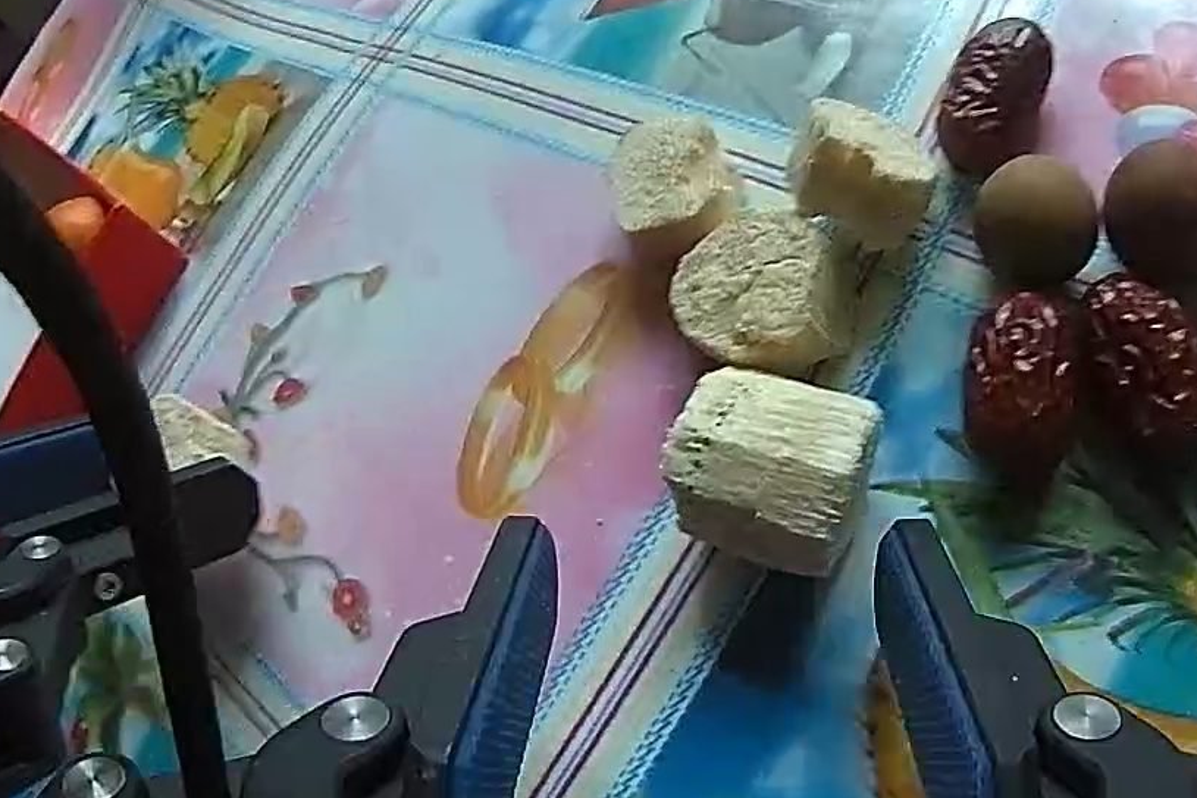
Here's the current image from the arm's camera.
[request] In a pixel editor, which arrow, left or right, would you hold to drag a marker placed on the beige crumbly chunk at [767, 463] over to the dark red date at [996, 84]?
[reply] right
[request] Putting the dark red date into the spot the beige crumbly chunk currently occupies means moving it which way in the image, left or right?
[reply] left
